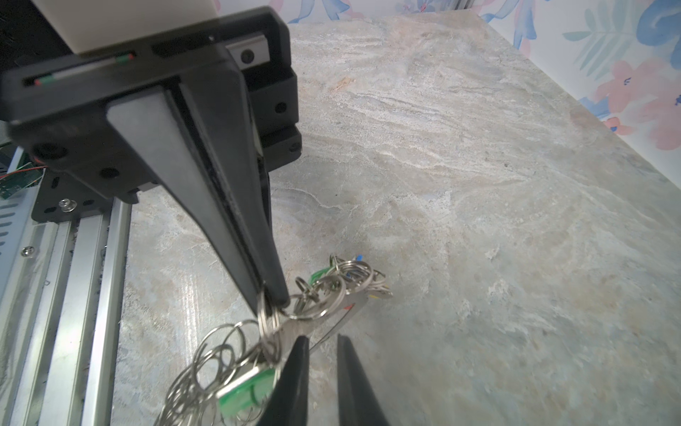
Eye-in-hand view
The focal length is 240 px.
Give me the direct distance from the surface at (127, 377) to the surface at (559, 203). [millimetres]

approximately 497 millimetres

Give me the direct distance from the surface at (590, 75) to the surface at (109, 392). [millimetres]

approximately 767 millimetres

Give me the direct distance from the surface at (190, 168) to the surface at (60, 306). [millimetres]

approximately 264 millimetres

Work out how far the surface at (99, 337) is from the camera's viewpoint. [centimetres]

approximately 20.8 centimetres

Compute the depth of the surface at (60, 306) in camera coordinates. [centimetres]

approximately 22.2 centimetres

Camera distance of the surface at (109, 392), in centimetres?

approximately 19.2 centimetres

